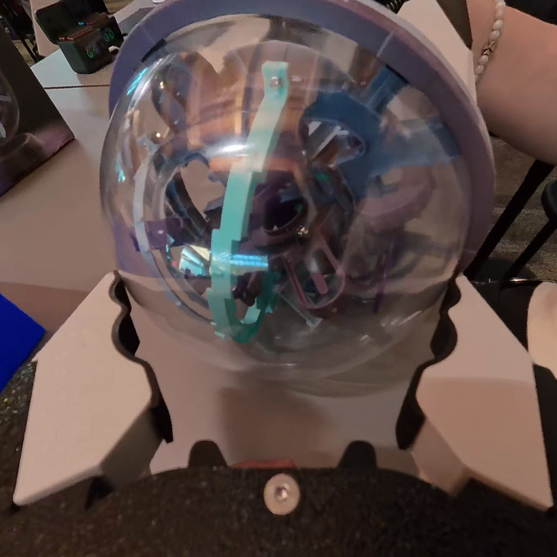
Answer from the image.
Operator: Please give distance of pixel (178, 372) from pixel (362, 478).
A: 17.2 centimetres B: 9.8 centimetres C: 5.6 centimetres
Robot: A
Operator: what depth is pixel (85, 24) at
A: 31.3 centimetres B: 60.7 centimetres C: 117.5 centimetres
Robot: B
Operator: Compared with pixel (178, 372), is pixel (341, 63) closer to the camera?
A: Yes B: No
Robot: A
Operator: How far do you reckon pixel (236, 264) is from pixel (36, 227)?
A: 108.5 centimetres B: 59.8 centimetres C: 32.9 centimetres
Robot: C
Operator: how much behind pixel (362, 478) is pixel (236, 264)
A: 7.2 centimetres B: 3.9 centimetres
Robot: B
